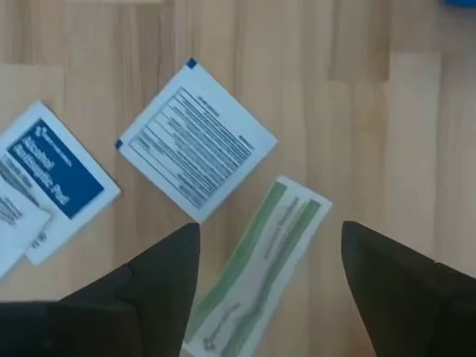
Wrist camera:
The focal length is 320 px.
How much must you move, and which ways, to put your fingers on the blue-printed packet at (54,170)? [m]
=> 0.090 metres to the left, then 0.012 metres up, then 0.032 metres forward.
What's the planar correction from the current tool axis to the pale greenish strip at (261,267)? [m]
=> 0.003 metres to the left, then 0.029 metres down.
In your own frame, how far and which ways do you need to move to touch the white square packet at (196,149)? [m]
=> 0.030 metres to the left, then 0.020 metres up, then 0.036 metres forward.
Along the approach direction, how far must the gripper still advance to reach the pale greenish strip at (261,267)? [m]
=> 0.022 metres.
